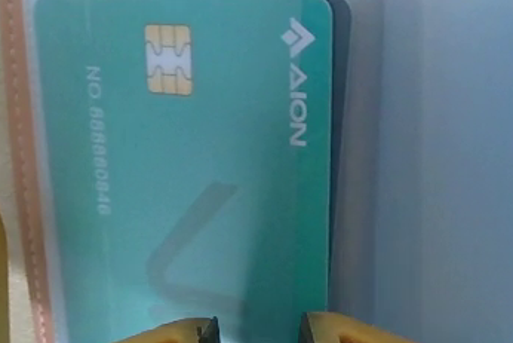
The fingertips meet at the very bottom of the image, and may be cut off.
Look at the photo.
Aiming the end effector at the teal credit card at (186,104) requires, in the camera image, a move up.
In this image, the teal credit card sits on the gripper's left.
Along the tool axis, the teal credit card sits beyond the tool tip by 18 millimeters.
